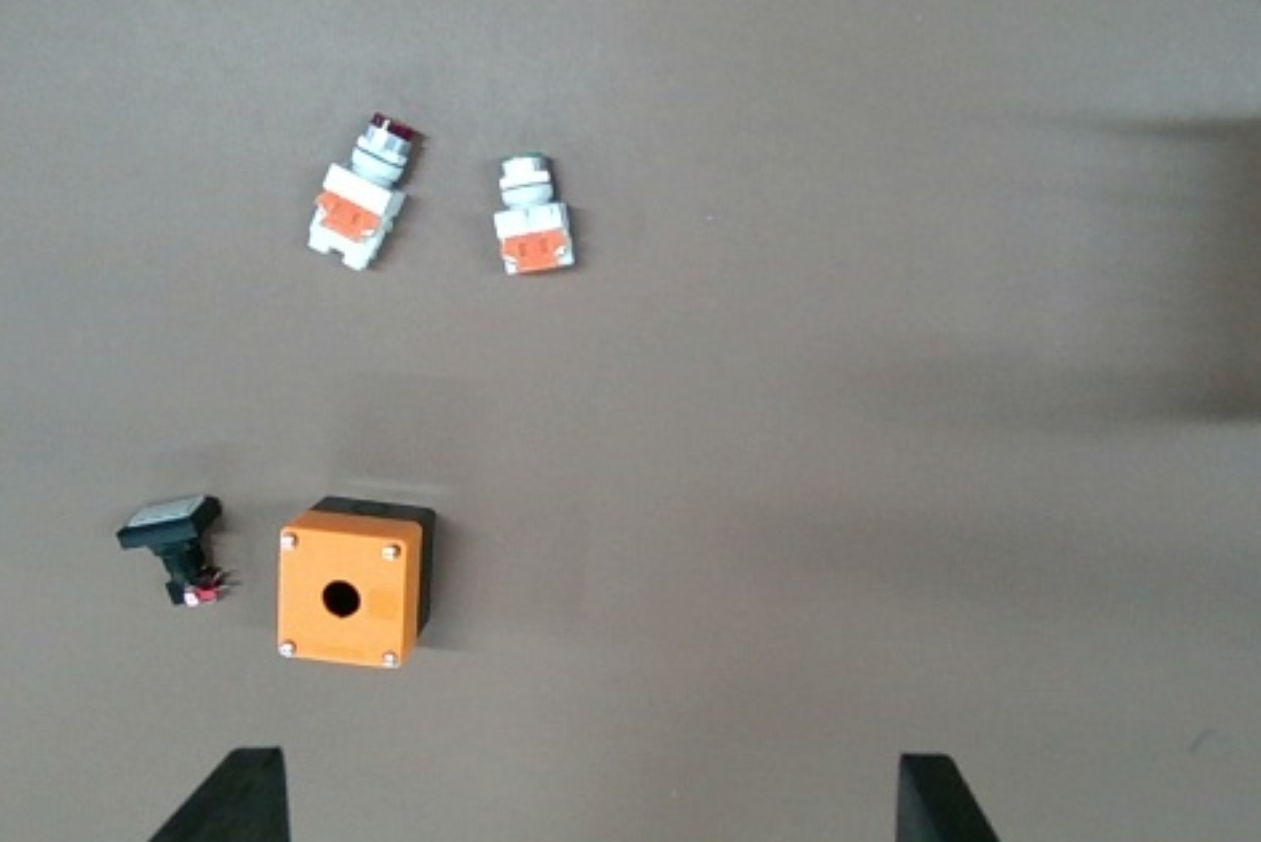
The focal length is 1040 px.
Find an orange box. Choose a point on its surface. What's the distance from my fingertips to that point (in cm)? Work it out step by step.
Where the fingertips would meet: at (592, 812), depth ≈ 16.4 cm
Orange box: at (356, 557), depth ≈ 57.3 cm
Forward = object depth - fingertip depth = 57.3 - 16.4 = 40.9 cm
Right of the fingertips ≈ -15.6 cm
Down from the fingertips ≈ 1.4 cm
Straight-line distance = sqrt(forward^2 + right^2 + down^2) = sqrt(40.9^2 + (-15.6)^2 + 1.4^2) = 43.8 cm
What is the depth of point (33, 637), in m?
0.658
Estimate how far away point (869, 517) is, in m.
0.618
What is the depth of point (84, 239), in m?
0.604
